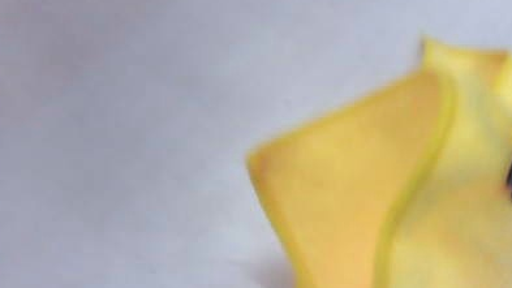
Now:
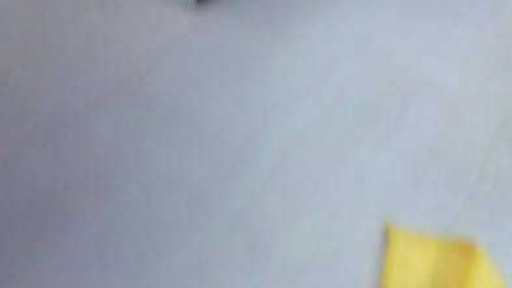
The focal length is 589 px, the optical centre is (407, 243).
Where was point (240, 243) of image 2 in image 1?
[288, 45]
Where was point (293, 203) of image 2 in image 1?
[340, 11]
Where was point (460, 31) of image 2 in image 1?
out of view
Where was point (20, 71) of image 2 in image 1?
out of view
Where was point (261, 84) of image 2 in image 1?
out of view
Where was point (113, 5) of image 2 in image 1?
out of view
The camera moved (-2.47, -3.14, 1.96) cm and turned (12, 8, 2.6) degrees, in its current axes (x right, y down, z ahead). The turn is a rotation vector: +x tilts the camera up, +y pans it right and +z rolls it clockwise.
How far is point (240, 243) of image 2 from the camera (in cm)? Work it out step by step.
Match in image 1: (288, 45)
Lens distortion: small
With the camera's turn undone = (288, 45) rotated by (-12, -8, -2.6) degrees = (201, 178)
Shift in y = 178 - 243 = -65 px
Pixels from centre = 178 - 243 = -65 px
Depth = (focal length * move down - pixels from centre * move ahead) / shift = (589 * (-3.14) - (-65) * 1.96) / (-65) = (-1849.46 - (-127.4)) / (-65) = -1722.06 / (-65) = 26.5 cm
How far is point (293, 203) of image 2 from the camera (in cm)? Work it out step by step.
Match in image 1: (340, 11)
Lens distortion: small
With the camera's turn undone = (340, 11) rotated by (-12, -8, -2.6) degrees = (253, 145)
Shift in y = 145 - 203 = -58 px
Pixels from centre = 145 - 243 = -98 px
Depth = (focal length * move down - pixels from centre * move ahead) / shift = (589 * (-3.14) - (-98) * 1.96) / (-58) = (-1849.46 - (-192.08)) / (-58) = -1657.38 / (-58) = 28.6 cm
